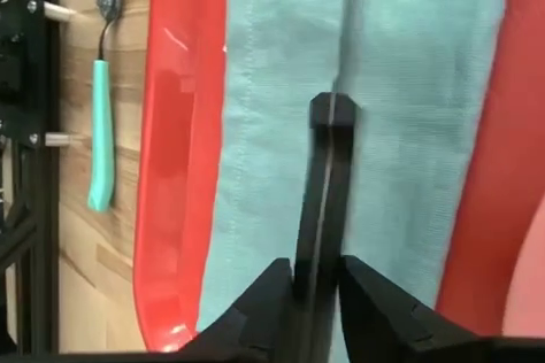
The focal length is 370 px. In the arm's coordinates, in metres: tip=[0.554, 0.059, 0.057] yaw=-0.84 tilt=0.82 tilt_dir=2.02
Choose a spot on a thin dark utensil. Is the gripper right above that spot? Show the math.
Thin dark utensil: at (327, 195)
Spot straight below the gripper: (385, 247)
Offset right in the picture: about 0.009 m (measured parallel to the ground, though from here the point appears left of the landing spot)
Offset up in the picture: about 0.024 m
Picture right, in the arm's axes = (cos(yaw), sin(yaw)) = (cos(-0.84), sin(-0.84)) = (0.667, -0.745)
Picture up, in the arm's axes = (-sin(yaw), cos(yaw)) = (0.745, 0.667)
Move = offset right * picture right + offset up * picture up = 0.009 * (0.667, -0.745) + 0.024 * (0.745, 0.667) = (0.024, 0.009) m
New position = tip + move = (0.554, 0.059) + (0.024, 0.009) = (0.578, 0.068) m
Length of the move = sqrt(0.024^2 + 0.009^2) = 0.026 m
Lined up (within 0.02 m)? 0.026 >= 0.02, so no
